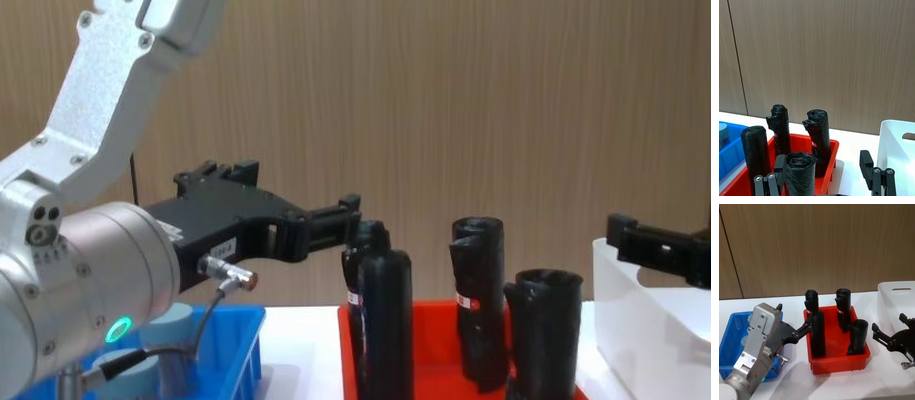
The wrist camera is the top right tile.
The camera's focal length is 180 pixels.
Give me the direct distance from the surface at (x=903, y=115) to the cotton swabs at (x=719, y=135). Use cm. 54.4cm.
Give me the direct distance from the surface at (x=789, y=166) to the surface at (x=790, y=165). Use cm. 0.3cm.
Give me the direct distance from the surface at (x=828, y=90) to the surface at (x=822, y=14). Use cm. 23.5cm.
Give me the direct distance from the surface at (x=897, y=48) to the surface at (x=739, y=112). Use cm. 65.2cm.
Of the surface at (x=897, y=48) and the surface at (x=789, y=166), is the latter farther from the camera? Reply YES or NO. NO.
Could you estimate how far the cotton swabs at (x=719, y=135) is from the camera? Use cm. 48.7cm.
Tell me the distance from the viewpoint to the surface at (x=822, y=14). Use cm. 53.5cm.
Report the depth value at the surface at (x=790, y=165). Use cm. 24.5cm.
